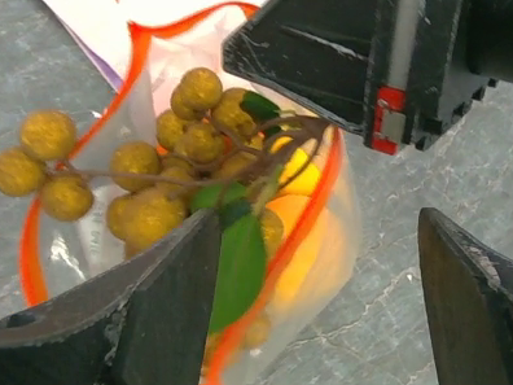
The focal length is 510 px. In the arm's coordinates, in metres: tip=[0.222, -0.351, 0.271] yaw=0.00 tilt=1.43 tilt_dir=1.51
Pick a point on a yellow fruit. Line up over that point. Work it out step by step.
Yellow fruit: pixel (65, 195)
Going straight down, the gripper lands at: (172, 357)
Error right in the picture: about -0.076 m
Error up in the picture: about 0.033 m
Picture right, in the arm's axes = (cos(yaw), sin(yaw)) = (cos(0.00), sin(0.00)) = (1.000, 0.000)
Picture up, in the arm's axes = (-sin(yaw), cos(yaw)) = (0.000, 1.000)
Move = error right * picture right + error up * picture up = -0.076 * (1.000, 0.000) + 0.033 * (0.000, 1.000) = (-0.076, 0.033) m
Goal = tip + move = (0.222, -0.351) + (-0.076, 0.033) = (0.146, -0.318) m
Length of the move = sqrt((-0.076)^2 + 0.033^2) = 0.083 m
Lined up before the move (within 0.02 m)? 0.083 >= 0.02, so no
